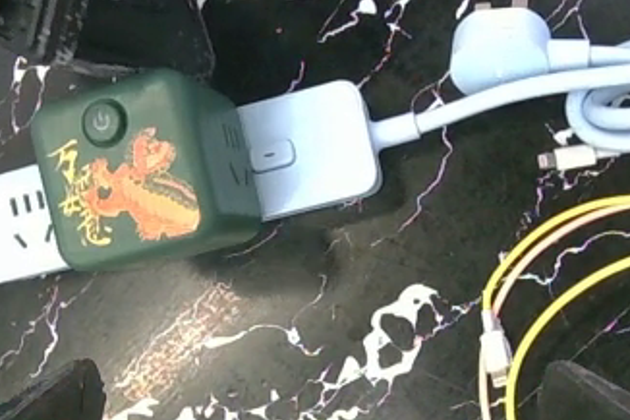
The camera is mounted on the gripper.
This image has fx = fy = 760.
Q: Consider two statements: the white power strip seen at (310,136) is to the right of the dark green cube plug, and the white power strip is to the left of the dark green cube plug. Which statement holds, the second claim or the first claim?
A: The first claim
Q: Which way would a fan aimed from the white power strip at the dark green cube plug push the air, left or right as seen by the camera?
A: Left
